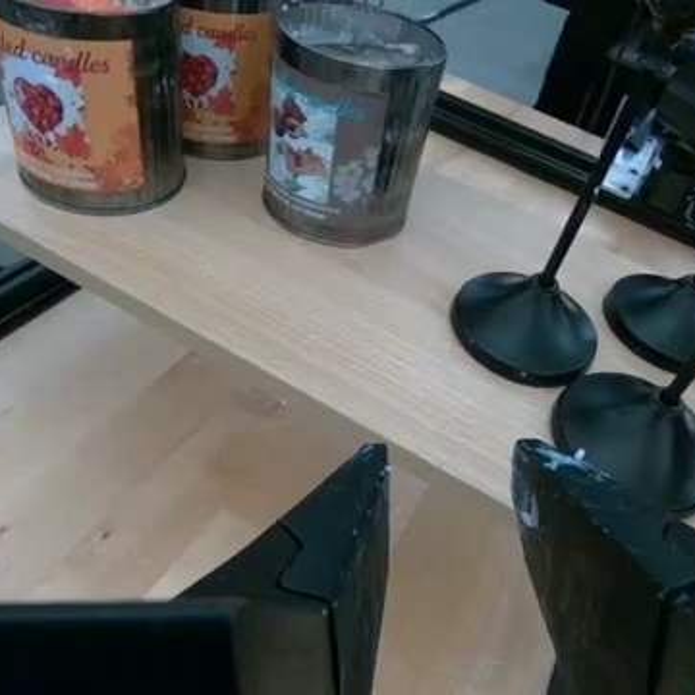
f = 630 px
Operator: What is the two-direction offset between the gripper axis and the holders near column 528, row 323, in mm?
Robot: right: 49 millimeters / down: 24 millimeters
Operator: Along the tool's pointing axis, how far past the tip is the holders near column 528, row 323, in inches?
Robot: approximately 6.3 inches
